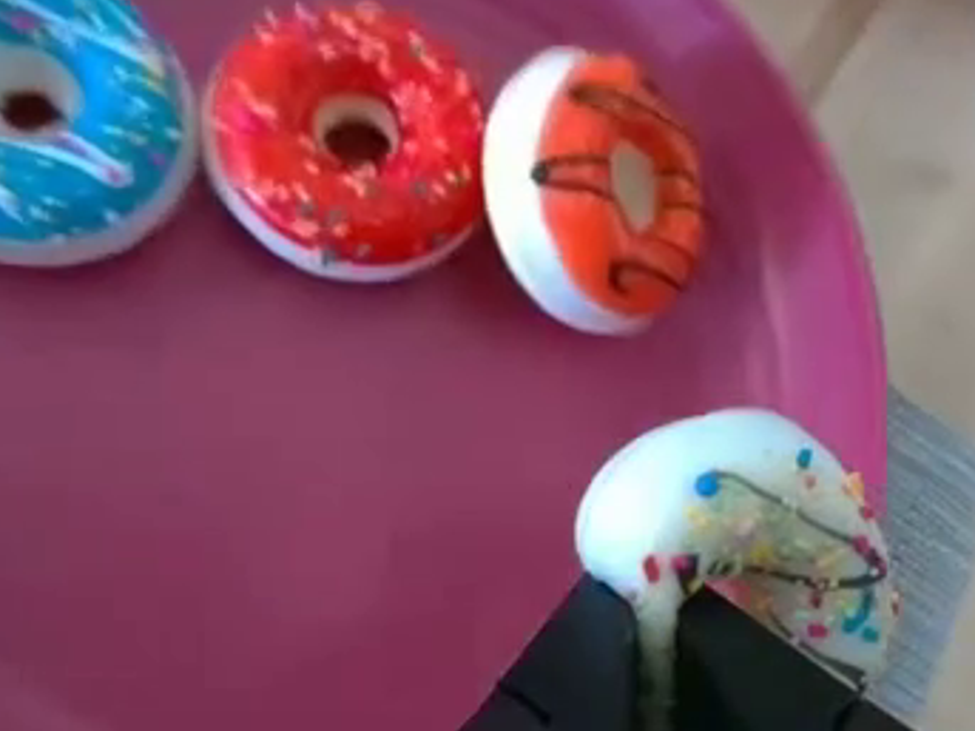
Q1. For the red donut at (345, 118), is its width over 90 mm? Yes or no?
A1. No.

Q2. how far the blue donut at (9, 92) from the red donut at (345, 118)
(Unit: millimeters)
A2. 52 mm.

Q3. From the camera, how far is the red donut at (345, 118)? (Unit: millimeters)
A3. 164 mm.

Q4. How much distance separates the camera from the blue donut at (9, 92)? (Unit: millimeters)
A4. 144 mm.

